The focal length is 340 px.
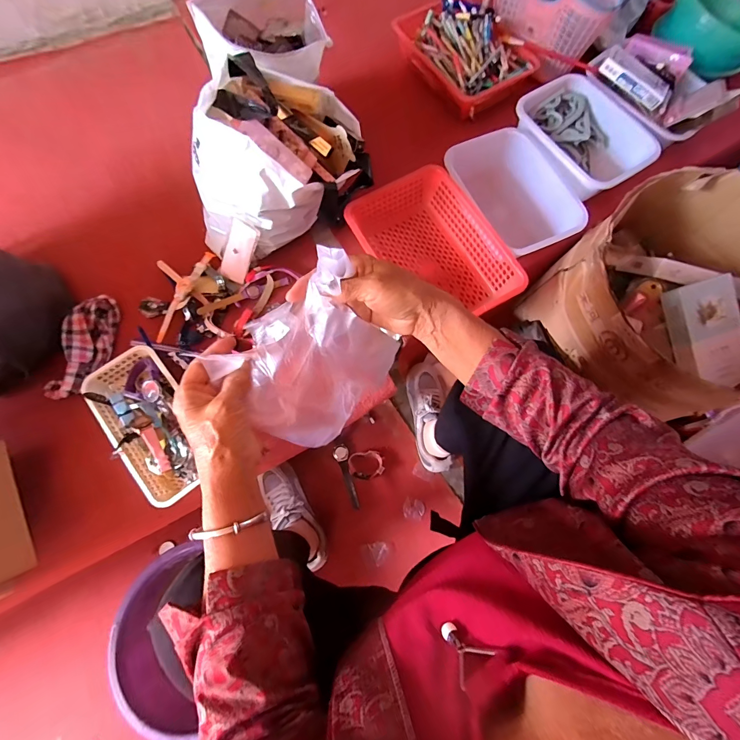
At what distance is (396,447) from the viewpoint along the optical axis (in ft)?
2.602

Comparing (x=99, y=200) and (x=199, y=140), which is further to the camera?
(x=99, y=200)

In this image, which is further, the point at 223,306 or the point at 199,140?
the point at 223,306

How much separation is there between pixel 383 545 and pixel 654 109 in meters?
1.133

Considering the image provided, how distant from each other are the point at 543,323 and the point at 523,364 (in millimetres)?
504

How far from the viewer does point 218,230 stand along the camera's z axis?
654mm

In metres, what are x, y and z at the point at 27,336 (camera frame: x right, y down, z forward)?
(-0.583, -0.057, 0.582)

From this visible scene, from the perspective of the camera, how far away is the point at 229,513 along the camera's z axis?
0.917 feet

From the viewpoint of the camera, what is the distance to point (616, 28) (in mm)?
848

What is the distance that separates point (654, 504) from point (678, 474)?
27 mm

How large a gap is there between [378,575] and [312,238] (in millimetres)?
741

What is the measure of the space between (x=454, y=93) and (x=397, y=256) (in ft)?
1.513

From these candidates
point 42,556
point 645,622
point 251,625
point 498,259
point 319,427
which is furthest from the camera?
point 498,259

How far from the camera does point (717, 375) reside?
1.952 feet

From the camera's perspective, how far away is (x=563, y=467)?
31.2 cm

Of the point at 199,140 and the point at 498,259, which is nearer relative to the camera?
the point at 199,140

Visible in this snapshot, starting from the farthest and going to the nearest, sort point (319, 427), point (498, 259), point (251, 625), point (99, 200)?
point (99, 200) > point (498, 259) > point (319, 427) > point (251, 625)

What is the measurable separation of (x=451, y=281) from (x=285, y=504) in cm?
56.7

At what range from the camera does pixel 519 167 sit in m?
0.762

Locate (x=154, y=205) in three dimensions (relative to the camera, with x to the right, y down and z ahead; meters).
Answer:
(-0.495, -0.379, 0.786)

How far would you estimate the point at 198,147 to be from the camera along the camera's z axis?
559mm

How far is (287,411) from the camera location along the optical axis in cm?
33.6

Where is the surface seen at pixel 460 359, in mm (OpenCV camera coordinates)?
(91, -11, 343)
